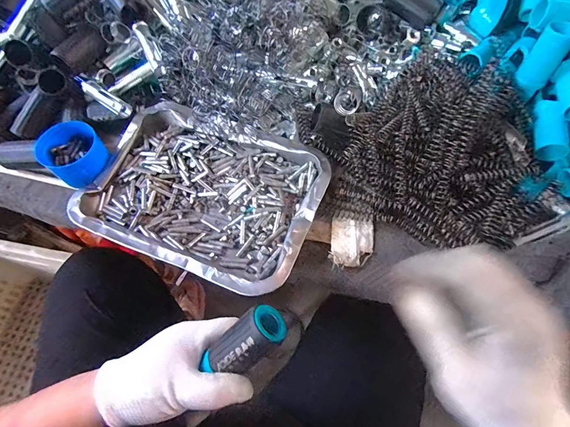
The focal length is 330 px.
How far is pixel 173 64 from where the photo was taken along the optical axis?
0.414m

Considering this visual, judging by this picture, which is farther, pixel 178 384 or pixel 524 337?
pixel 178 384

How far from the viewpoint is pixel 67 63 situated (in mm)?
421

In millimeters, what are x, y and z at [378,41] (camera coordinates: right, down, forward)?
(120, -221, 421)

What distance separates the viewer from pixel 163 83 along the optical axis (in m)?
0.422

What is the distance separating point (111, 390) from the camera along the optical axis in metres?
0.252

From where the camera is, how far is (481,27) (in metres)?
0.417

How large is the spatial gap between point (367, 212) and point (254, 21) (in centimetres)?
27.0

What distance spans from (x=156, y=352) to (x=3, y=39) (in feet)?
1.574

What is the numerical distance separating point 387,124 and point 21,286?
3.736 feet

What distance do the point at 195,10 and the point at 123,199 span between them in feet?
0.834

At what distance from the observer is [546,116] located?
0.355 m

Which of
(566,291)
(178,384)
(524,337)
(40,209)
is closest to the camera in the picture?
(524,337)

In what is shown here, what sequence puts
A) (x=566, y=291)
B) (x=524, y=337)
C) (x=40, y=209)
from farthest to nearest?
(x=40, y=209) → (x=566, y=291) → (x=524, y=337)

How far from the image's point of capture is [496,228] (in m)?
0.327

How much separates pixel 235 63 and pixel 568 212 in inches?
15.81

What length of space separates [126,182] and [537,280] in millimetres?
448

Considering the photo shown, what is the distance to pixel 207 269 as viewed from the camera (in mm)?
313

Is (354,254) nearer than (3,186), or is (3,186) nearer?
(354,254)

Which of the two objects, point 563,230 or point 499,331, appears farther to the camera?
point 563,230

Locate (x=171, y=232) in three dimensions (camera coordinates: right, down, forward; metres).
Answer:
(-0.126, 0.021, 0.363)

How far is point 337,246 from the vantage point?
34.4 centimetres

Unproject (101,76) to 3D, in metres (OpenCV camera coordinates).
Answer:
(-0.243, -0.181, 0.434)
